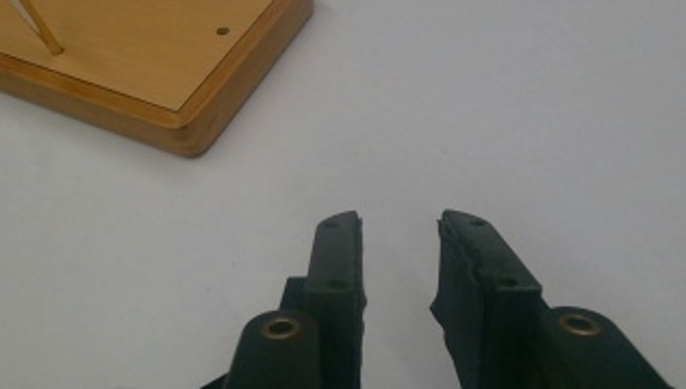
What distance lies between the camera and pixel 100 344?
170 millimetres

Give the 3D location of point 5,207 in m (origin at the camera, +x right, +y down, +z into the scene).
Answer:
(-0.145, 0.006, 0.207)

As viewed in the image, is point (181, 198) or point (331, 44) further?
point (331, 44)

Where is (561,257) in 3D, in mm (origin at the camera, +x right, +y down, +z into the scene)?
(84, 24, 176)

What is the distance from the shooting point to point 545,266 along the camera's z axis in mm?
175

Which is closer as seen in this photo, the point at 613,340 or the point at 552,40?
the point at 613,340

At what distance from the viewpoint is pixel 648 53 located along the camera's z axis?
23.5cm

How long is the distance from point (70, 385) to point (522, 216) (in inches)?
6.99

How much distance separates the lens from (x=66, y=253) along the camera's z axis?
0.630 ft

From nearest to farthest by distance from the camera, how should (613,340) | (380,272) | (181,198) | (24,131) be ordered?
(613,340)
(380,272)
(181,198)
(24,131)

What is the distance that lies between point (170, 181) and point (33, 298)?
68 millimetres

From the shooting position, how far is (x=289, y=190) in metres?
0.202

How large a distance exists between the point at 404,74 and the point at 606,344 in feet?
0.623

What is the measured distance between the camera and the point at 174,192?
206 millimetres

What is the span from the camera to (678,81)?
22.3cm

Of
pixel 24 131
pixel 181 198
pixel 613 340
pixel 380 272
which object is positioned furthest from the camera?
pixel 24 131

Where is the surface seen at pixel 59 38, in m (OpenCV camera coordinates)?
(-0.136, -0.075, 0.234)

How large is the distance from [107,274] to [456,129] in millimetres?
159

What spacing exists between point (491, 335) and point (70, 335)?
160mm

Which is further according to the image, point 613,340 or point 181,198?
point 181,198

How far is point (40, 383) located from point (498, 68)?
234 millimetres

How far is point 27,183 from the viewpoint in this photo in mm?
213

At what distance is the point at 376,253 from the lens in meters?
0.183
